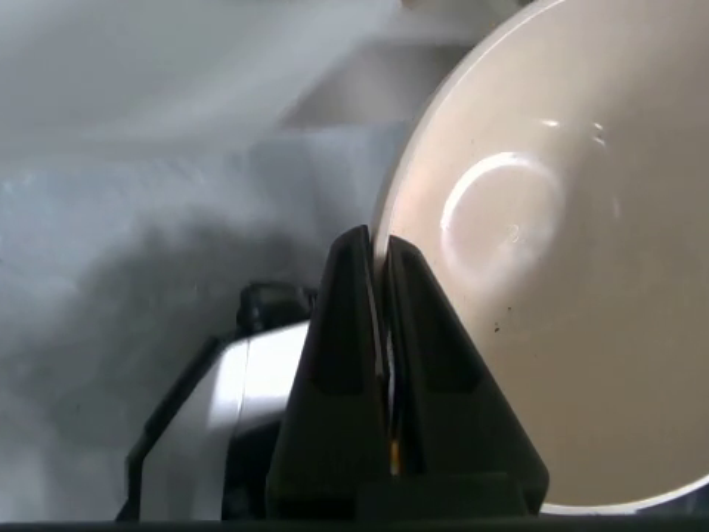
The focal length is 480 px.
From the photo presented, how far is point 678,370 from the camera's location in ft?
0.551

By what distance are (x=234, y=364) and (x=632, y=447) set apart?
41.7 cm

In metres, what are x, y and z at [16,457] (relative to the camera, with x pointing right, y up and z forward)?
(-0.451, -0.255, 0.620)

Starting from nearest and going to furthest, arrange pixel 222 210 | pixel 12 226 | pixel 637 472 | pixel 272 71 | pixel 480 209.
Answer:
pixel 637 472, pixel 480 209, pixel 272 71, pixel 12 226, pixel 222 210

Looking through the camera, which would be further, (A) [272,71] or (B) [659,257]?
(A) [272,71]

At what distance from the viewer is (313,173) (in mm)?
799

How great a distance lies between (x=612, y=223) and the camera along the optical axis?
0.185m

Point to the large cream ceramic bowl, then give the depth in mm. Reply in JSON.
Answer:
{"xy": [607, 253], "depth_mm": 187}

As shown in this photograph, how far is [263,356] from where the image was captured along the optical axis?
51.8 cm

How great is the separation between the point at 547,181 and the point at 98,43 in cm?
21.1

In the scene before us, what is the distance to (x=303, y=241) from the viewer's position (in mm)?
792

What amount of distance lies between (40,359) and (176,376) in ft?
0.591

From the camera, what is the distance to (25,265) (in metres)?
0.623

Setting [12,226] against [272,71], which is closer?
[272,71]

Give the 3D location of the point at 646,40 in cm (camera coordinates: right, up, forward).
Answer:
(8.9, 6.9, 14.9)

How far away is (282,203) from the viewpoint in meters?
0.777

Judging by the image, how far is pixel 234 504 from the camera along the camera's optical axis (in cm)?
51.9

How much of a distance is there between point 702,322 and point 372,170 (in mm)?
706
